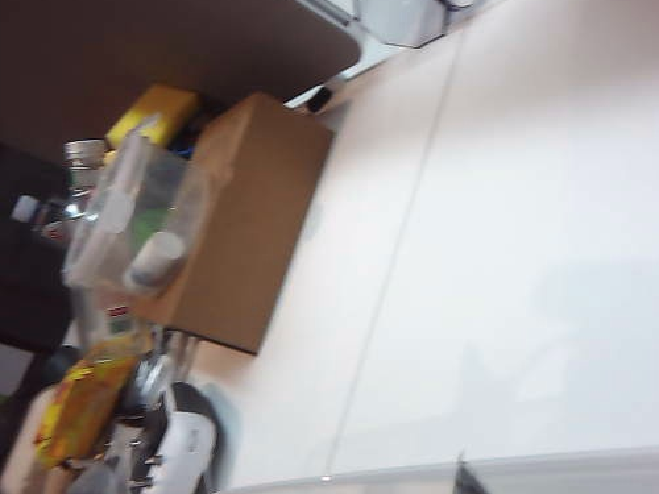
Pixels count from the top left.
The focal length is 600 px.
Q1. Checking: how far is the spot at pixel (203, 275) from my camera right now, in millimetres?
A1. 545 millimetres.

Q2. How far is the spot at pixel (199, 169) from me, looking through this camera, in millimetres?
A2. 595 millimetres.

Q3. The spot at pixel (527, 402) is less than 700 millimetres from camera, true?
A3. Yes.

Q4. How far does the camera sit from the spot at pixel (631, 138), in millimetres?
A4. 299 millimetres.

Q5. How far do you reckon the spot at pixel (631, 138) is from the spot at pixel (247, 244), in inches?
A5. 14.0 inches.

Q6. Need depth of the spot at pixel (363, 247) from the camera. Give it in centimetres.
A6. 48.3 centimetres.

